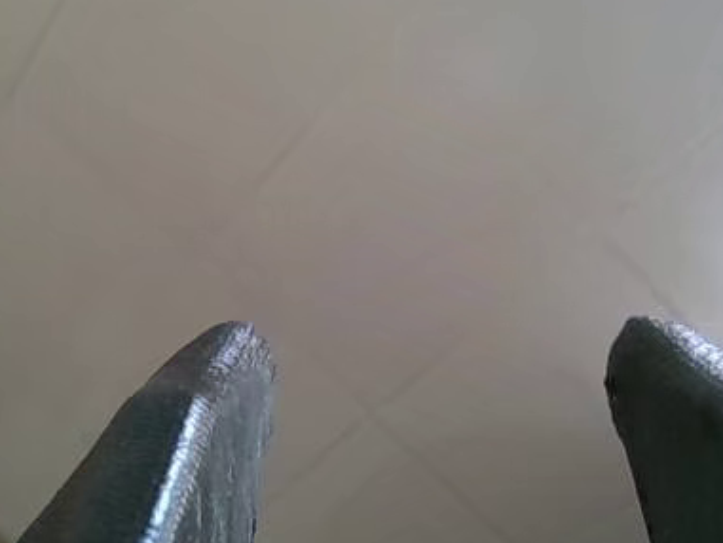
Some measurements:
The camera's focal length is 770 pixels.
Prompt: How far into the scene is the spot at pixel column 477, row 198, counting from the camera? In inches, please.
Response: 22.7 inches

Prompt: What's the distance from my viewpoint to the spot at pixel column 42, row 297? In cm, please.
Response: 77.0 centimeters

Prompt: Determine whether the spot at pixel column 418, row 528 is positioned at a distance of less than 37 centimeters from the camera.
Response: nope

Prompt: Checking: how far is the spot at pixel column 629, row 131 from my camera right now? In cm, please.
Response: 52.5 centimeters

